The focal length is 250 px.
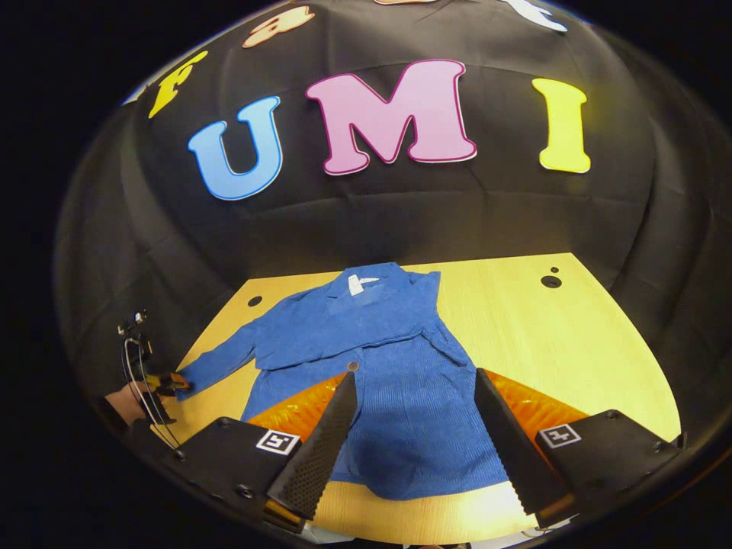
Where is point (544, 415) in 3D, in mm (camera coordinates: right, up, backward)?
(73, -71, -68)

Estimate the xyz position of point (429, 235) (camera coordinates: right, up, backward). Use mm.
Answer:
(163, 117, -611)

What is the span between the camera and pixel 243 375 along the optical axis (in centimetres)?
43.6

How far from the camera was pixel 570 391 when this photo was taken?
234mm

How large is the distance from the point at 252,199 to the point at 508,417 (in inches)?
28.75

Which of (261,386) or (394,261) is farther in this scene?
(394,261)

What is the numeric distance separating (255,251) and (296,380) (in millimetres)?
517

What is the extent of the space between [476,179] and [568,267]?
378 mm

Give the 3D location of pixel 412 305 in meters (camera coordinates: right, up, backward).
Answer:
(0.099, -0.075, -0.511)

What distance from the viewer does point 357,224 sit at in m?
0.625

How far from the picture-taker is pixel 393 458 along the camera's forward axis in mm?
233

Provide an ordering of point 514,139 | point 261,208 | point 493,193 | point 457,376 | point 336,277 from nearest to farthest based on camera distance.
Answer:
point 457,376
point 514,139
point 493,193
point 261,208
point 336,277

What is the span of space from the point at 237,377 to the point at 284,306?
0.265 metres

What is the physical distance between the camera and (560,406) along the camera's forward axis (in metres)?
0.069

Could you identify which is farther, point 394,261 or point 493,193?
point 394,261

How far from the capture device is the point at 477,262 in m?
0.627

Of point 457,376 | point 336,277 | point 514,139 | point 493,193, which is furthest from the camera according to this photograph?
point 336,277

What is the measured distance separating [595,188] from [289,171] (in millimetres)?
802

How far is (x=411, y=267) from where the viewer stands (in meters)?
0.681

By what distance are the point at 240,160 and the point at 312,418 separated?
690 millimetres

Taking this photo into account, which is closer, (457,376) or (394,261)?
(457,376)

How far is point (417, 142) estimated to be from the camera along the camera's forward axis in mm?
445

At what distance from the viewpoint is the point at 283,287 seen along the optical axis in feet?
2.462
